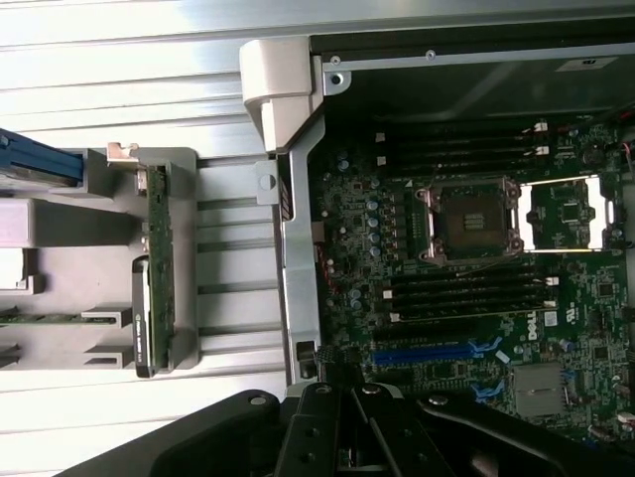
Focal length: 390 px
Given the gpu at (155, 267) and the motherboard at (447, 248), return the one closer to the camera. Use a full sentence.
For the gpu at (155, 267) versus the motherboard at (447, 248), closer to the camera is the gpu.
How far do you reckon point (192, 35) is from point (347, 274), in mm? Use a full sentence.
Point (347, 274) lies at a distance from point (192, 35) of about 268 millimetres.
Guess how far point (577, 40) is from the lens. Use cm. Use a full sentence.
Point (577, 40) has a depth from the camera of 21.8 centimetres.
